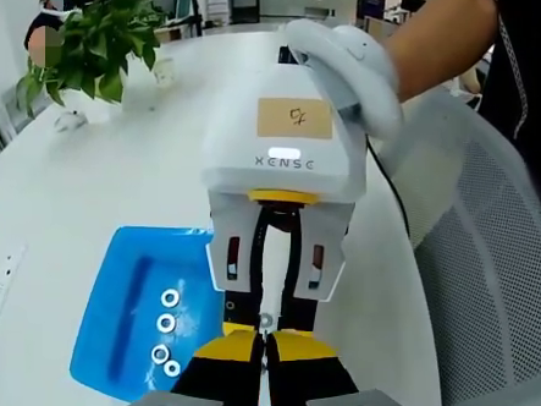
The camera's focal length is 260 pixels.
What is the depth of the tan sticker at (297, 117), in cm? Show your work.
Real span ≈ 2.5 cm
Edge pixels: (257, 116), (331, 119)
Span in pixels = √((331 - 257)² + (119 - 116)²) = 74 px
Distance from the camera = focal length × real span / span in pixels = 260 × 2.5 / 74 = 8.8 cm
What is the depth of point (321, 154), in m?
0.081
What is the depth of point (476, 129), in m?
0.240
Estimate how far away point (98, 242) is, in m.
0.297
